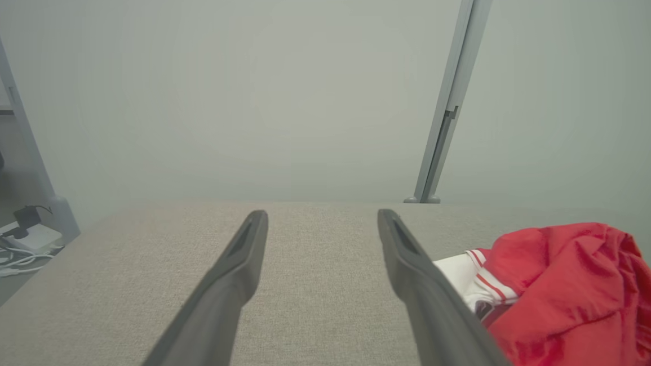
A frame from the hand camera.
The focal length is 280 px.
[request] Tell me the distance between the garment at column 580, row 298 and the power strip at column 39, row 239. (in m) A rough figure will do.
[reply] 1.32 meters
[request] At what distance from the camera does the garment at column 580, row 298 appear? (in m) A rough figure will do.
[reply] 0.21 meters
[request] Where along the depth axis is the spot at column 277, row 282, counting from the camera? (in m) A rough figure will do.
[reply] 0.29 meters
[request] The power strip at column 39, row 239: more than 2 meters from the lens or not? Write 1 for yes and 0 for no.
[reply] 0
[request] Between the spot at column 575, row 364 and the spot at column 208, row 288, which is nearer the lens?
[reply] the spot at column 208, row 288
